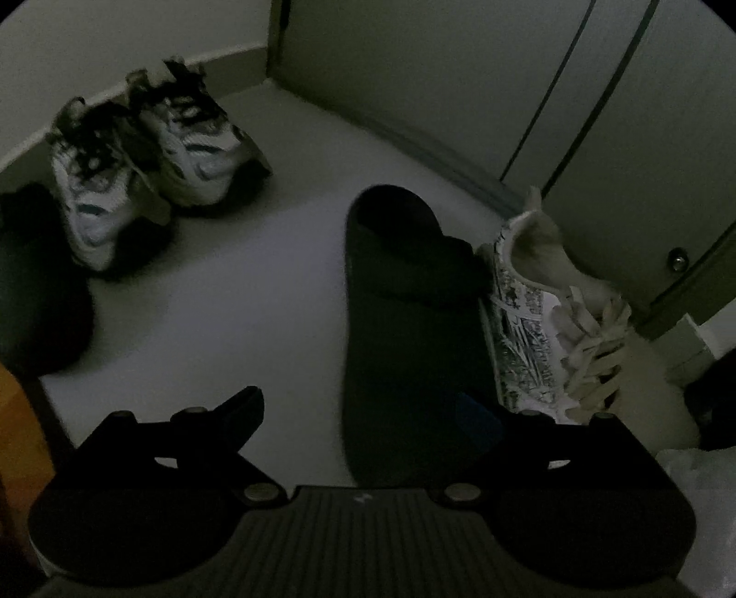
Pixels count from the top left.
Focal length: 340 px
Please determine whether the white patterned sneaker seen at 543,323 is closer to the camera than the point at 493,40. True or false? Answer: true
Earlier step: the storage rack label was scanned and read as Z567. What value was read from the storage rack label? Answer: Z567
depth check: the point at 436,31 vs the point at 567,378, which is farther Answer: the point at 436,31
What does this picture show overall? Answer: A gripper's view of several shoes and a dark slipper on a pale floor beside a wall and a grey door or panel.
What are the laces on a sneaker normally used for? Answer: They are used to tighten the shoe and keep it secure on the foot.
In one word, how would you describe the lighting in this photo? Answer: Dim
